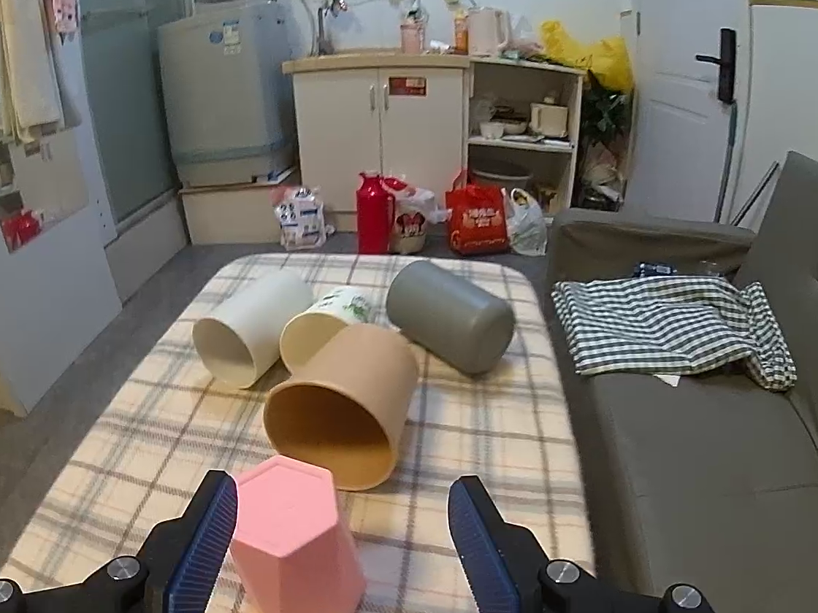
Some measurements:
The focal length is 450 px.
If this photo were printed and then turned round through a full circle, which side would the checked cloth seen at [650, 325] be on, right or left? right
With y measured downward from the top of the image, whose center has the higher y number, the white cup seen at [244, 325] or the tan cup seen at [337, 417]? the tan cup
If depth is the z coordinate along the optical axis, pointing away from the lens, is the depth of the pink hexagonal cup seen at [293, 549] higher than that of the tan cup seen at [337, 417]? no
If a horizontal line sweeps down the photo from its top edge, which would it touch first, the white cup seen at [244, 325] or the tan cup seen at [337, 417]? the white cup
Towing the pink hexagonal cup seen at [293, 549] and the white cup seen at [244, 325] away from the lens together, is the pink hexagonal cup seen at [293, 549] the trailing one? yes
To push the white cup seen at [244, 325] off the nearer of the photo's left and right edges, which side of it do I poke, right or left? right
